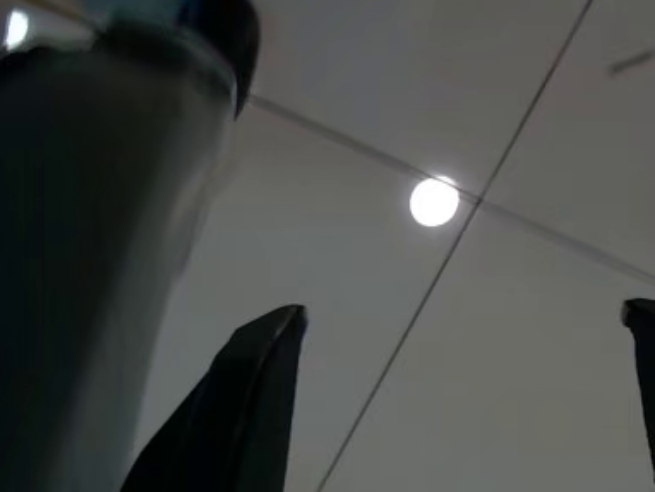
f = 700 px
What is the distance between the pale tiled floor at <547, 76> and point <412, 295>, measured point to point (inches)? roughly 9.6 inches
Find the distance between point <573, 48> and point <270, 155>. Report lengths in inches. roughly 11.2 inches
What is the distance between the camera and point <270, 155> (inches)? roughly 24.6 inches
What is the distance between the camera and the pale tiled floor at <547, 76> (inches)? roughly 23.5 inches
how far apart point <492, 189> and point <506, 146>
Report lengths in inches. roughly 1.7 inches
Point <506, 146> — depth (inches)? roughly 24.5 inches
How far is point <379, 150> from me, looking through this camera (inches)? roughly 24.6 inches
